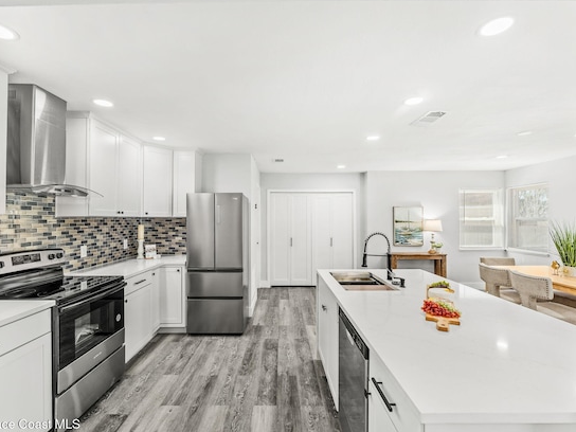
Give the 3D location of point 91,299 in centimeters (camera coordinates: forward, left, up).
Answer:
(217, 148, -62)

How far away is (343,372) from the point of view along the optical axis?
73.1 inches

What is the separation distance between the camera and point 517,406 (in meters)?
0.88

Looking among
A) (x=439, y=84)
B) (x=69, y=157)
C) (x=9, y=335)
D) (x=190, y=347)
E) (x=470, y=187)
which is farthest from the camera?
(x=470, y=187)

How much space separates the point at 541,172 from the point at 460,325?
5.27m

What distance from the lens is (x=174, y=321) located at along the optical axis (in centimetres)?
366

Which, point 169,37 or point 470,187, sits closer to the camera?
point 169,37

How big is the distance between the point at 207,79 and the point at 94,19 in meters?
0.74

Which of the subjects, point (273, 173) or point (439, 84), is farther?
point (273, 173)

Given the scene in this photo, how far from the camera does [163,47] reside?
1.65m

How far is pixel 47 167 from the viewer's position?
2.15 metres

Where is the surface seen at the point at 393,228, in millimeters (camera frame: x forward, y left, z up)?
(6094, -2104, -247)

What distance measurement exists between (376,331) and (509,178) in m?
6.19

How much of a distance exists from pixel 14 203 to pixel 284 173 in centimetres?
461

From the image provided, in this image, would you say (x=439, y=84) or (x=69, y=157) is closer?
(x=439, y=84)

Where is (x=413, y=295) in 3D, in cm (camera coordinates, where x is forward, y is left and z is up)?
(217, -89, -57)

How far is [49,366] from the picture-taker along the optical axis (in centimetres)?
180

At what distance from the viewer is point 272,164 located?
5.27m

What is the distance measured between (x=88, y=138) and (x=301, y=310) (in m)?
3.63

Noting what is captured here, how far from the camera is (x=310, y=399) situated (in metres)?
2.37

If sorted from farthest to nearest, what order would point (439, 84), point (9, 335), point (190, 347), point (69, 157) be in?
point (190, 347)
point (69, 157)
point (439, 84)
point (9, 335)

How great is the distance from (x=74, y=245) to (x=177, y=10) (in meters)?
2.57

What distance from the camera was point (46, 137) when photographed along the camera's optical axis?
2163mm
